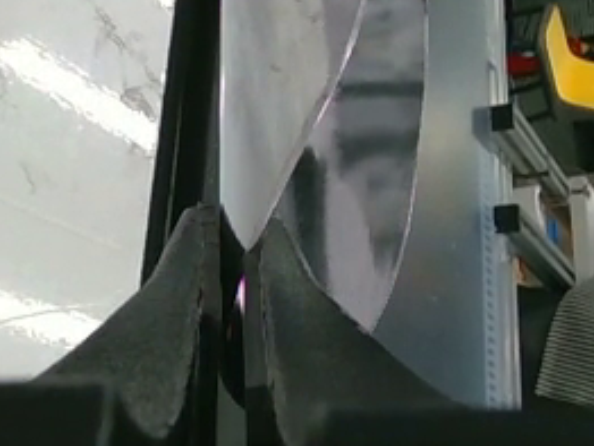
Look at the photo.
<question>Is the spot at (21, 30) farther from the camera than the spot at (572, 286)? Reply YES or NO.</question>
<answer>NO</answer>
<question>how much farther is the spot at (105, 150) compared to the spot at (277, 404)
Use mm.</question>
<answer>320</answer>
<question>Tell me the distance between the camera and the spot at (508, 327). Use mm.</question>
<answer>897</answer>
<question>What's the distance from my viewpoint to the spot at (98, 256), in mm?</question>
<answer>384</answer>
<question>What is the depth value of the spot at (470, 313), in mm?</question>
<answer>828</answer>
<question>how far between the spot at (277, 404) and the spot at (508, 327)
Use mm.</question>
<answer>853</answer>
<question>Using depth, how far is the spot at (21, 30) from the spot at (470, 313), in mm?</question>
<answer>570</answer>
